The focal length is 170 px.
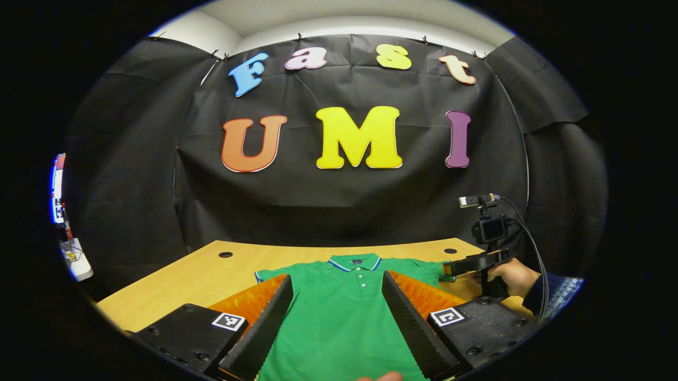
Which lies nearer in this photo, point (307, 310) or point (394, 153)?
point (307, 310)

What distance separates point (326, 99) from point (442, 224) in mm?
812

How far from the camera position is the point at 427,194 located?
25.72 inches

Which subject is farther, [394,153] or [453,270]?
[394,153]

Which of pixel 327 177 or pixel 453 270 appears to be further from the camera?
pixel 327 177

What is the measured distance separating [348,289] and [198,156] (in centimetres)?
86.9

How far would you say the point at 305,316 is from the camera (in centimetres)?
24.0

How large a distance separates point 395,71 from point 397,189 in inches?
25.67

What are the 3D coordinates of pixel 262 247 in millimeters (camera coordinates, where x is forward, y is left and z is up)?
(574, 287, -236)

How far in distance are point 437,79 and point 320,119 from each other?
640 mm

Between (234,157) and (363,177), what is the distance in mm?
560

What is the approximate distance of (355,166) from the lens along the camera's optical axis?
65.1 centimetres

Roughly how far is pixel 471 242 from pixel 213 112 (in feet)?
4.87

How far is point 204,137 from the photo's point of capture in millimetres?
591

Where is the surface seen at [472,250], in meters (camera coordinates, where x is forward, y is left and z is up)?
(0.451, -0.499, -0.241)

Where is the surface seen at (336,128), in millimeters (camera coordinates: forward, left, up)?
(637, 8, 295)

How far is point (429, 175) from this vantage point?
63.9cm

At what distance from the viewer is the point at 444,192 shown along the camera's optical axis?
25.49 inches

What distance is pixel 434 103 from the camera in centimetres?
57.3

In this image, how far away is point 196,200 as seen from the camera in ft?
2.03

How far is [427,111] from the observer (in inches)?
23.20
